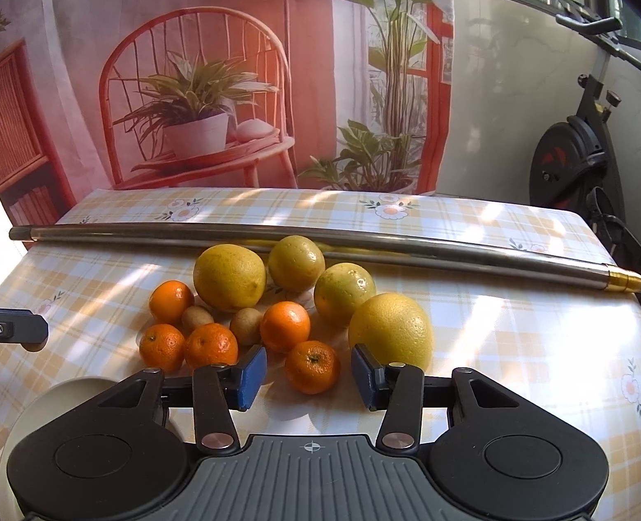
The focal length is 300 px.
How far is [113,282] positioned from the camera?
28.7 cm

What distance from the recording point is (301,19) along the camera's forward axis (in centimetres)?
51.0

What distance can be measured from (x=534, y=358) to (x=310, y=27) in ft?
2.309

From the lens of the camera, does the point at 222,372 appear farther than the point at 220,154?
No

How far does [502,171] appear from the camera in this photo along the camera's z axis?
3.927 ft

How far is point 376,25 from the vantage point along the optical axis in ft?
1.883

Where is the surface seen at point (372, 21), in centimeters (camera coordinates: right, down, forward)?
(13.1, -57.6, 56.4)

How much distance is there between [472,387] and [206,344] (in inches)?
6.55

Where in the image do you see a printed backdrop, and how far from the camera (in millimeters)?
[240, 94], 572 millimeters

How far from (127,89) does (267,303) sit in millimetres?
548

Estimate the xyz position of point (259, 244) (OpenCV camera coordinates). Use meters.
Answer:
(-0.059, -0.015, 0.292)

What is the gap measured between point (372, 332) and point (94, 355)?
243mm

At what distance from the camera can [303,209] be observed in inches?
14.84

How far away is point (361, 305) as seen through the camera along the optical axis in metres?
0.197

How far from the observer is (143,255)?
0.320m

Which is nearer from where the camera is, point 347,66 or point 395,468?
point 395,468

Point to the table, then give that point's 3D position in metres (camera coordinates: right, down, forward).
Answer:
(528, 341), at (0.176, 0.065, 0.209)

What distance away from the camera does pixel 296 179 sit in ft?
2.514

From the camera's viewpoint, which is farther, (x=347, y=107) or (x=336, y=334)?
(x=347, y=107)

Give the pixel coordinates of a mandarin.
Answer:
[312,366]
